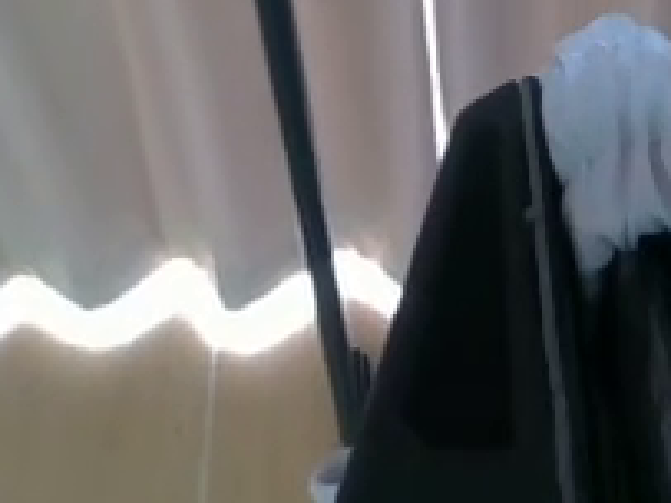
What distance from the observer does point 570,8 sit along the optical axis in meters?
1.042

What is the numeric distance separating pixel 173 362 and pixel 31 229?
0.760 feet

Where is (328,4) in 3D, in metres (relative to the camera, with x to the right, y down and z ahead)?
(-0.006, -0.244, 1.051)

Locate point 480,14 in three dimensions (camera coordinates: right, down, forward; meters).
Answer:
(0.146, -0.238, 1.053)

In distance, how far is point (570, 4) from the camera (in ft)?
3.413

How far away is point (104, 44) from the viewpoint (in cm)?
110.4

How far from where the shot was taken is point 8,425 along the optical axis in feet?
4.390

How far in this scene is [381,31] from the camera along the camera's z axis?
107.1 cm

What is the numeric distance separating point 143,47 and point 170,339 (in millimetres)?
422

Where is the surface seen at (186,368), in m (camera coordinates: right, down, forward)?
(-0.177, 0.141, 1.350)

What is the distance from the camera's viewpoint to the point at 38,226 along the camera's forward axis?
4.314 ft

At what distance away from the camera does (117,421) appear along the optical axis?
1.319 meters

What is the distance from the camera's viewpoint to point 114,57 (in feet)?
3.676

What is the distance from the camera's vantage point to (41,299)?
1436 millimetres
